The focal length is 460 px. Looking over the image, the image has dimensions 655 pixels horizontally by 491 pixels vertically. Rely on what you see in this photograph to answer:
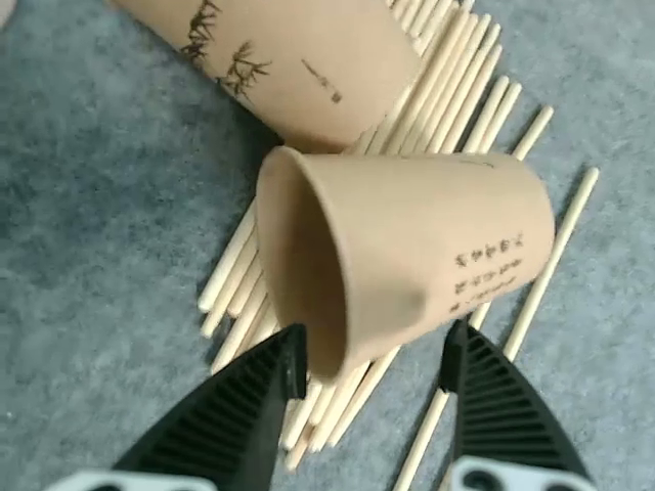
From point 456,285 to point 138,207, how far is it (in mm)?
124

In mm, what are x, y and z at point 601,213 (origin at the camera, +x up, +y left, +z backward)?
(19, -149, -263)

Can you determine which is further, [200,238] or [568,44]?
[568,44]

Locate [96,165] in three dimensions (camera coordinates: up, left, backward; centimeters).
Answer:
(3.1, 9.2, -17.7)

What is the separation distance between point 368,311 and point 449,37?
0.518 ft

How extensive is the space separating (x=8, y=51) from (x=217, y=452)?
0.17 metres

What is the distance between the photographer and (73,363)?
0.17m

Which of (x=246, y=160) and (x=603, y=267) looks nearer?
(x=246, y=160)

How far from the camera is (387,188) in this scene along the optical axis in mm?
134

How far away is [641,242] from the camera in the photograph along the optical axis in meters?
0.27

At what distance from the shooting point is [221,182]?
0.19m

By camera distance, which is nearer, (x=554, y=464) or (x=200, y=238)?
(x=554, y=464)

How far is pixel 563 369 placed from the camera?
245 mm

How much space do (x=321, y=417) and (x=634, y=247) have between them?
0.21 meters

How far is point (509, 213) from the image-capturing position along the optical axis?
0.15 m

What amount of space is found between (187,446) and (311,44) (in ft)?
0.35

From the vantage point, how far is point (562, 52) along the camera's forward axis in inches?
10.41

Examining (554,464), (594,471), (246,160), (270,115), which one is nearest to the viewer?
(554,464)

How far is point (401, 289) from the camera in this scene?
12.9 centimetres

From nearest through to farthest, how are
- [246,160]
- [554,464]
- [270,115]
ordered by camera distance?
[554,464] < [270,115] < [246,160]

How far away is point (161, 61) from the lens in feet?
0.61

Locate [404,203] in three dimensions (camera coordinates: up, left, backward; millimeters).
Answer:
(13, -19, -133)

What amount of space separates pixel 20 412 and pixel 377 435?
5.49 inches
